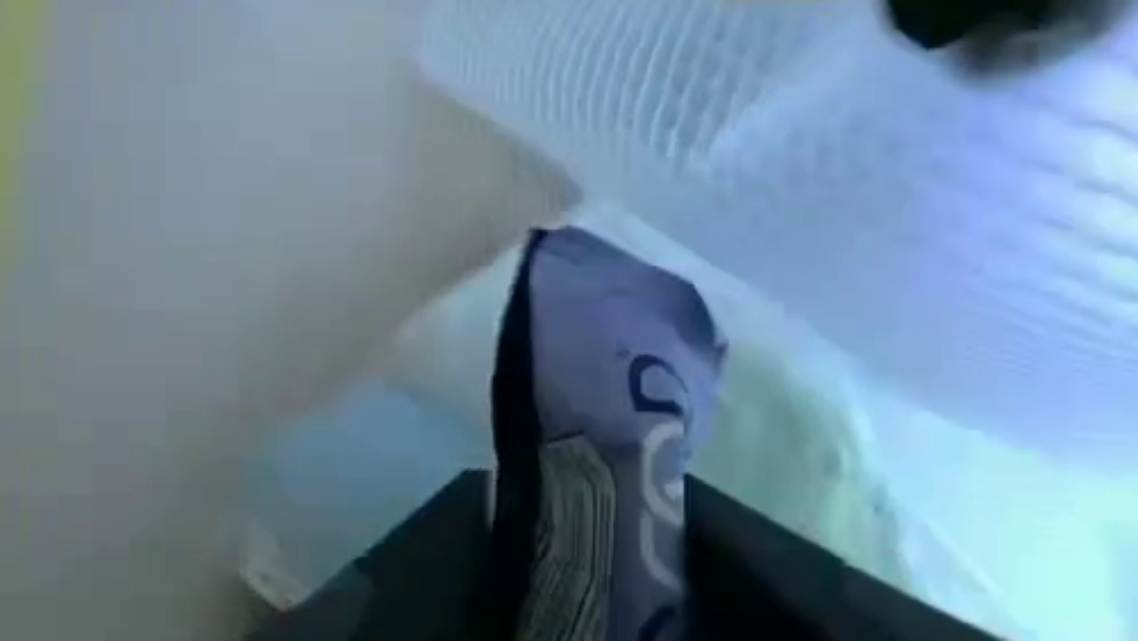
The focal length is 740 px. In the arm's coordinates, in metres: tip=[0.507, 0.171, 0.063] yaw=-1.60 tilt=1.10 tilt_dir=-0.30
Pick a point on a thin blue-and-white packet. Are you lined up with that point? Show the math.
Thin blue-and-white packet: at (596, 521)
Spot straight below the gripper: (599, 513)
Error right in the picture ≈ -0.013 m
Error up in the picture ≈ -0.012 m
Picture right, in the arm's axes = (cos(yaw), sin(yaw)) = (cos(-1.60), sin(-1.60)) = (-0.029, -1.000)
Picture up, in the arm's axes = (-sin(yaw), cos(yaw)) = (1.000, -0.029)
Move = error right · picture right + error up · picture up = -0.013 · (-0.029, -1.000) + (-0.012) · (1.000, -0.029) = (-0.012, 0.013) m
Goal = tip + move = (0.507, 0.171) + (-0.012, 0.013) = (0.495, 0.184) m
Distance to move = √((-0.012)² + 0.013²) = 0.018 m
Lined up (within 0.02 m)? 0.018 < 0.02, so yes
